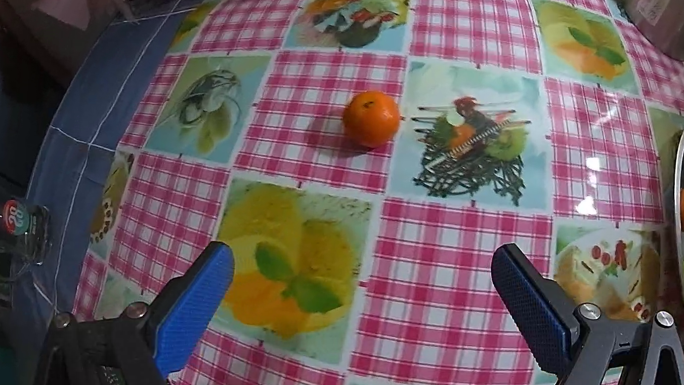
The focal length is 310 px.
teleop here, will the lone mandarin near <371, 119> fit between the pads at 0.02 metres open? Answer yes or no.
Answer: no
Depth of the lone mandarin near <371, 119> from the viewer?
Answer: around 0.205 metres
